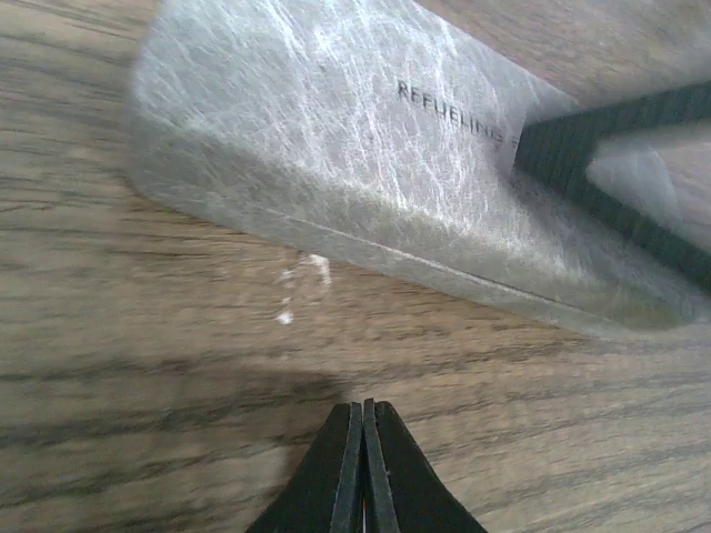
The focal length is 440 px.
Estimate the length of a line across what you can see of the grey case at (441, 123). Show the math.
Actual size ≈ 6.8 cm
Opposite edges: (396, 275), (468, 35)
Size in pixels = √((468 − 396)² + (275 − 35)²) = 251 px
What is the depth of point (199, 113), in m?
0.073
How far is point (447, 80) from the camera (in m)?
0.107
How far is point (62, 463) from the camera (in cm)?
7.4
